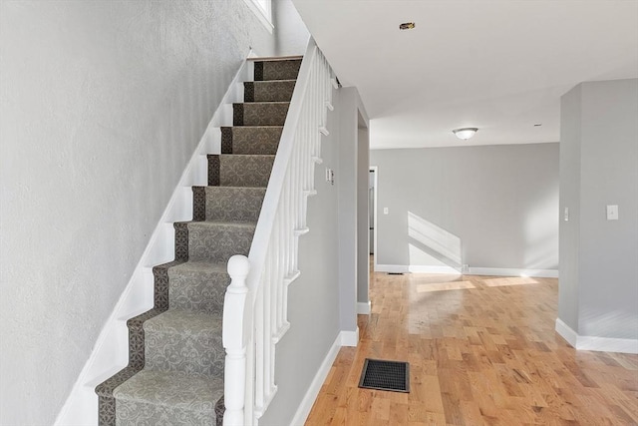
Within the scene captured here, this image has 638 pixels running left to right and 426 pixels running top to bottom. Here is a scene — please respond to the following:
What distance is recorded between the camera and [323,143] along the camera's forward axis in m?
2.81

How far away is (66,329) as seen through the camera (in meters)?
1.56

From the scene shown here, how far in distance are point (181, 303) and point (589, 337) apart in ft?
10.8

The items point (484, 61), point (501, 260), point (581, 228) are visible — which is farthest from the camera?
point (501, 260)

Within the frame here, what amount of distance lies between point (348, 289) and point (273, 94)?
5.90 feet

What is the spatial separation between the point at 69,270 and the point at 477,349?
121 inches

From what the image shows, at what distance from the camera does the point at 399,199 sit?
7.20 meters

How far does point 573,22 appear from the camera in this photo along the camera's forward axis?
2207mm

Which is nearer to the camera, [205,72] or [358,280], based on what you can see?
[205,72]

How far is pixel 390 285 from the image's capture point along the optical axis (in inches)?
237

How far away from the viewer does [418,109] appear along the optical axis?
4.25 m

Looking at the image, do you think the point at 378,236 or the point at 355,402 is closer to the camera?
the point at 355,402

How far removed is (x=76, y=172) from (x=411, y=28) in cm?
190

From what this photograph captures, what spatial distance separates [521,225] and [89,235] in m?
6.68

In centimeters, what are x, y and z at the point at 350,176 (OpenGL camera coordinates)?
(27, 32, -343)

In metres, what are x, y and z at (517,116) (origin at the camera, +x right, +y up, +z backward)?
(2.30, 1.12, -4.54)

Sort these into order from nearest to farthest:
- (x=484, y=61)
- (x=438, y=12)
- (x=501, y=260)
(x=438, y=12) < (x=484, y=61) < (x=501, y=260)

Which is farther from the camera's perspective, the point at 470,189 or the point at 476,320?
the point at 470,189

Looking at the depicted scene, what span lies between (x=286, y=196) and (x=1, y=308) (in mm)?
1123

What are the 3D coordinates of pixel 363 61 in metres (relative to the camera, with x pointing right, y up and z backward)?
(0.32, 1.08, -2.79)

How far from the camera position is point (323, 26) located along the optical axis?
89.2 inches

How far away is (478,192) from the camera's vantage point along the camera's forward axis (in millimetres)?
6840

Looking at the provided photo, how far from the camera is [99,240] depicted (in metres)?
1.76
